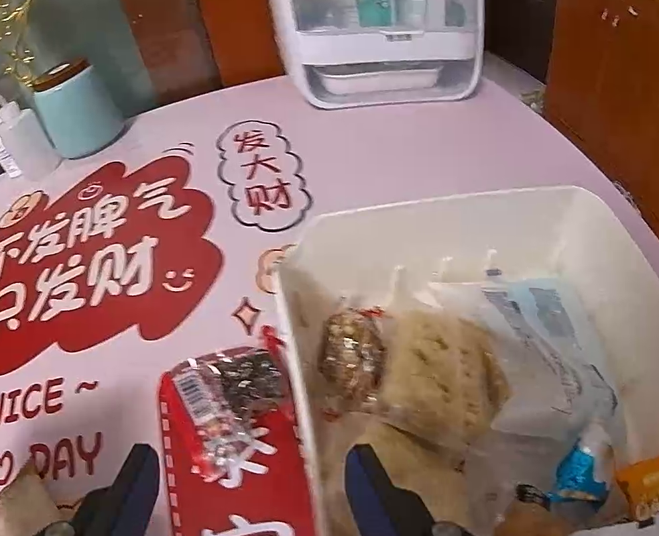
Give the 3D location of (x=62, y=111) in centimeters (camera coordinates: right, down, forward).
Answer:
(-34.1, -23.2, 44.3)

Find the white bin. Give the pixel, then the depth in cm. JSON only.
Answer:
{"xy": [304, 394], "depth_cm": 17.0}

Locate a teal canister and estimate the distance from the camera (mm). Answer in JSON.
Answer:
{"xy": [76, 109], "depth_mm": 451}

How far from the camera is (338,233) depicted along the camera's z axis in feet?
0.818

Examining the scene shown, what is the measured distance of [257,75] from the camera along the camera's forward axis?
616mm

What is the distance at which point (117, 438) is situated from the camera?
0.237m

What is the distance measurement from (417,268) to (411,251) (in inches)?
0.70

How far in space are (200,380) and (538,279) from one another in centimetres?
26.5

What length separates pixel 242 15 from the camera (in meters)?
0.534

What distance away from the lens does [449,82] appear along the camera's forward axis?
0.506 meters

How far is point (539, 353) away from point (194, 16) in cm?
62.1

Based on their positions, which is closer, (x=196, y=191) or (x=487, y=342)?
(x=487, y=342)

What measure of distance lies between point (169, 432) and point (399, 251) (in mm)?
195

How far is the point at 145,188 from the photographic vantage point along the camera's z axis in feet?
1.403

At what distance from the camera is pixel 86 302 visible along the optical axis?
0.320 meters

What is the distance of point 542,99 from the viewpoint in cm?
205.9

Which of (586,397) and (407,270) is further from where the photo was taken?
(407,270)

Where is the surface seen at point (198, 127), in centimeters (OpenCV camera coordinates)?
(-16.6, -19.4, 51.1)
